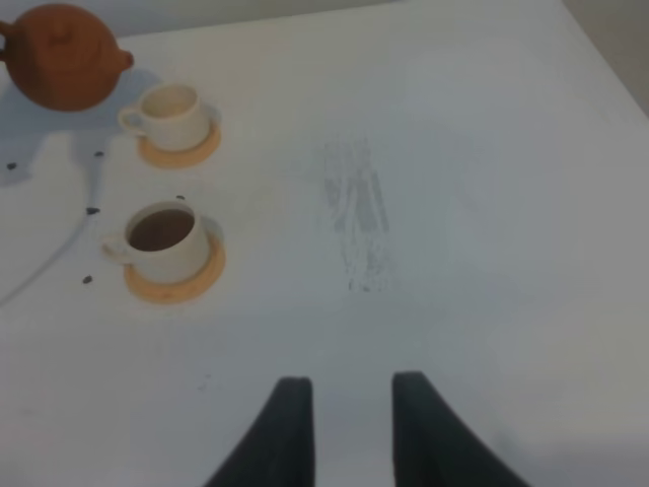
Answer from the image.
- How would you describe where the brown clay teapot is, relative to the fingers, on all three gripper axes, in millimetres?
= 181 to the left, 32 up, 343 forward
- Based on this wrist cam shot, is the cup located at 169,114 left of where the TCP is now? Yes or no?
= yes
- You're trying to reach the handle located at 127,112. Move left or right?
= left
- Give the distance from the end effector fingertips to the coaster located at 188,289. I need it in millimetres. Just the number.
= 317
